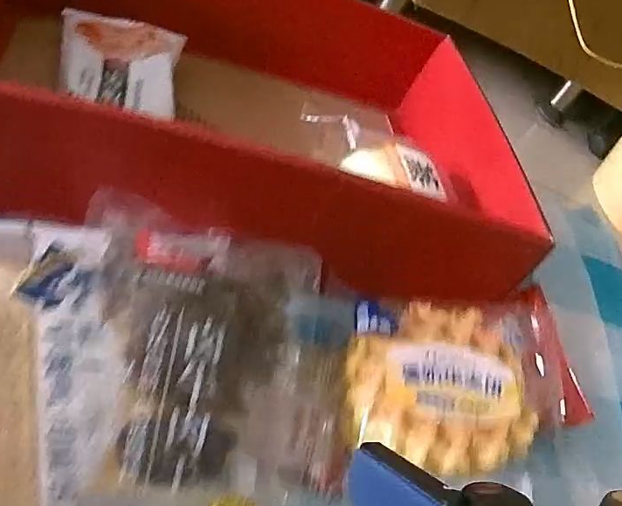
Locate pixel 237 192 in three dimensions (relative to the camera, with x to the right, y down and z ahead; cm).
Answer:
(-2.8, -2.3, 25.3)

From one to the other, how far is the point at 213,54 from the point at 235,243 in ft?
0.665

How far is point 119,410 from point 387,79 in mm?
310

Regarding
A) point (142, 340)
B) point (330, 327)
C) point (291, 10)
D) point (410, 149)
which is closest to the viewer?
point (142, 340)

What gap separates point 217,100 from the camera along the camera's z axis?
1.211 feet

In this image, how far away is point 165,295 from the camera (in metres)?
0.216

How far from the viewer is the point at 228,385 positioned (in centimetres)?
21.4

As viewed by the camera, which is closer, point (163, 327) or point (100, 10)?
point (163, 327)

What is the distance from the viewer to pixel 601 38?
0.910 metres

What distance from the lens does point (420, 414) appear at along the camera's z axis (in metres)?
0.240

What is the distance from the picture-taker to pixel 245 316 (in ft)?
0.739

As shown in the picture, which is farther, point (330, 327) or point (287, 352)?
point (330, 327)

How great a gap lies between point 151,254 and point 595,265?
1.111 ft

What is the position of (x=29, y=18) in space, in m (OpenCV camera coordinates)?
(-0.160, -0.143, 0.346)

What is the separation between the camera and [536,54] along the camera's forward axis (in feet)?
3.131

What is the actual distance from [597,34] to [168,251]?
35.85 inches

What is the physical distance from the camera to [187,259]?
0.224m

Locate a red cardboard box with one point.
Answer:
[158, 170]
